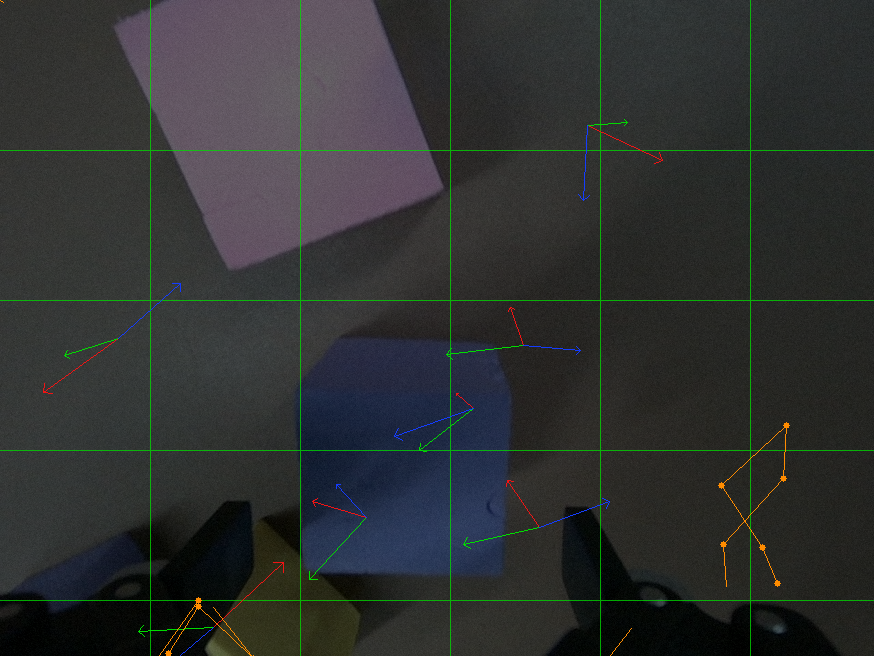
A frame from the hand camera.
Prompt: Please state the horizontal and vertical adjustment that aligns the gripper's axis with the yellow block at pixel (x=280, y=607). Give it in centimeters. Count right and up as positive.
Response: [-5.0, -4.3]

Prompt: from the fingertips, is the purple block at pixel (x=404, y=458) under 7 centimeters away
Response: yes

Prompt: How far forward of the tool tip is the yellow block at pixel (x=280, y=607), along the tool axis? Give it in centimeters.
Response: 2.9

